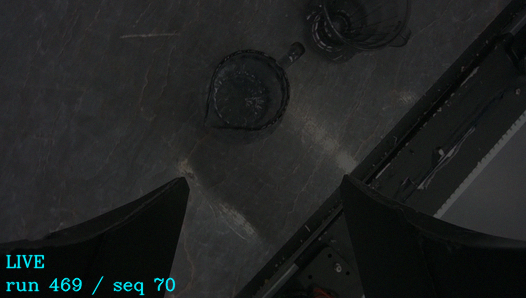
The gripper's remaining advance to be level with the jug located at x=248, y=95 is 0.195 m.
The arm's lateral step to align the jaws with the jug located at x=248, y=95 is 0.022 m to the left.
